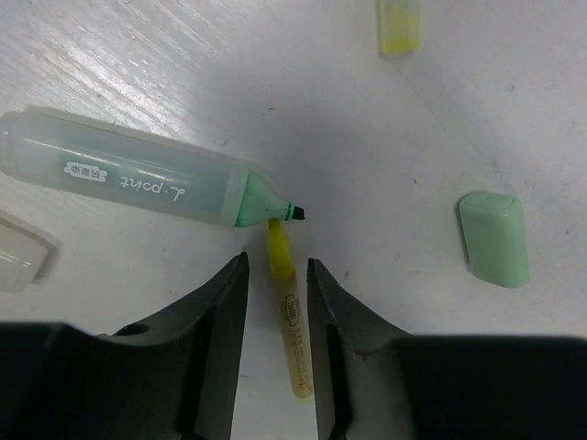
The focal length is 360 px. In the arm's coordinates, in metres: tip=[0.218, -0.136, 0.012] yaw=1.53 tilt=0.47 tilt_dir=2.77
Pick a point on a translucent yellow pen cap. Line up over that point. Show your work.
Translucent yellow pen cap: at (282, 266)
Going straight down, the gripper lands at: (277, 264)
Gap right in the picture ≈ 0.002 m
Gap up in the picture ≈ -0.001 m
Picture right, in the arm's axes = (cos(yaw), sin(yaw)) = (cos(1.53), sin(1.53)) = (0.041, 0.999)
Picture up, in the arm's axes = (-sin(yaw), cos(yaw)) = (-0.999, 0.041)
Move = gap right × picture right + gap up × picture up = 0.002 × (0.041, 0.999) + (-0.001) × (-0.999, 0.041) = (0.001, 0.002) m
Target = tip + move = (0.218, -0.136) + (0.001, 0.002) = (0.219, -0.134) m
Length of the move = √(0.001² + 0.002²) = 0.002 m
Lined up before the move (within 0.02 m)? 0.002 < 0.02, so yes
